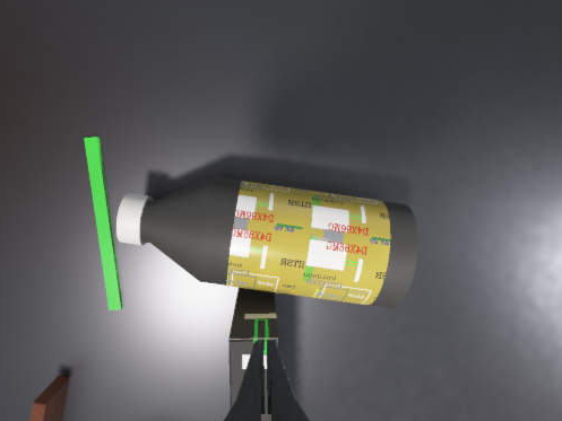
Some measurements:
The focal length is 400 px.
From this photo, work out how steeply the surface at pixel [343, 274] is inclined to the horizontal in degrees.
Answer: 16
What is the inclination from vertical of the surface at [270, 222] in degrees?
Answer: 65
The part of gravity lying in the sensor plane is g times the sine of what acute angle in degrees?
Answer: 8
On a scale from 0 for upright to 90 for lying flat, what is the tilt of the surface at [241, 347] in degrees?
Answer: 88
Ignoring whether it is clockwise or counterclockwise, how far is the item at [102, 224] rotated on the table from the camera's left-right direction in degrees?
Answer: 85
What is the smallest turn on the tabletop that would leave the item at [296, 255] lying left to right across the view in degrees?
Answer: 8
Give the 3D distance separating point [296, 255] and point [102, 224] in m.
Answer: 0.14
